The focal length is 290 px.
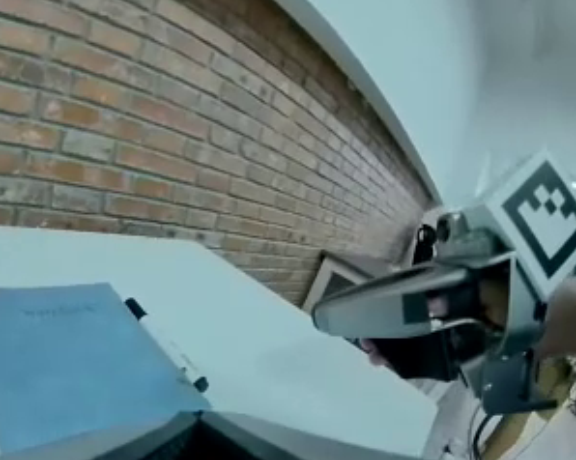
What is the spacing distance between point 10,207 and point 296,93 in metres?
0.896

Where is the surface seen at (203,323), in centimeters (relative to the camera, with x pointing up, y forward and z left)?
(-11.7, 34.1, 10.2)

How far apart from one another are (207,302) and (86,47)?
0.556 metres

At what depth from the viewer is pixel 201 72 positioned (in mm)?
681

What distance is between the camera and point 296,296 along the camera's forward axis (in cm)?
147.4

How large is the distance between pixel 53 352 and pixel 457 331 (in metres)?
0.311

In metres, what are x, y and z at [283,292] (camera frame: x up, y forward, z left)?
(-0.290, 1.354, 0.016)

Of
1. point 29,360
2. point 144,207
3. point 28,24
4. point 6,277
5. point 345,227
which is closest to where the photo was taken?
point 29,360

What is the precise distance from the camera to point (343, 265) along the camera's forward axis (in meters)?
1.443

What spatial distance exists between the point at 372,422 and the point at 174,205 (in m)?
0.666

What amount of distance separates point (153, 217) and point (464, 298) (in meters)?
0.696

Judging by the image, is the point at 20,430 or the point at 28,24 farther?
the point at 28,24

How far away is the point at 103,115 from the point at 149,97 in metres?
0.118

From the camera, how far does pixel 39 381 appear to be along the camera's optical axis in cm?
13.9

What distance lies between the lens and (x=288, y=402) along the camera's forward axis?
26.2 centimetres

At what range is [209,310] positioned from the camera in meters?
0.383

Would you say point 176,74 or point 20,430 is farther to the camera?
point 176,74

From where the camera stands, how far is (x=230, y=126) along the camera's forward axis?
0.807 meters

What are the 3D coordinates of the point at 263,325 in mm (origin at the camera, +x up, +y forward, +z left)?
(-136, 406, 31)

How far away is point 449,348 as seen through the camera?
0.678ft

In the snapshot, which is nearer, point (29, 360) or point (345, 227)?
point (29, 360)

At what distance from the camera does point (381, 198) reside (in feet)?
6.104

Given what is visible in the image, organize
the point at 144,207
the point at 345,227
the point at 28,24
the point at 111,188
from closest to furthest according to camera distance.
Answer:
the point at 28,24 < the point at 111,188 < the point at 144,207 < the point at 345,227
